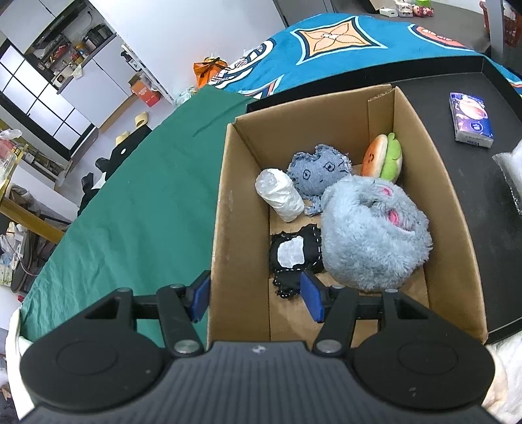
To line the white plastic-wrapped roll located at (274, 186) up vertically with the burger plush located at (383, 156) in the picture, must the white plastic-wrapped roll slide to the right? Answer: Yes
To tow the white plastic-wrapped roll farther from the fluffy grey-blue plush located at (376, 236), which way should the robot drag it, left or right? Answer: Left
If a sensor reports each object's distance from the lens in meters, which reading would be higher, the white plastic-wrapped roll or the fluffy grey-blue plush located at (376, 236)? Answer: The white plastic-wrapped roll
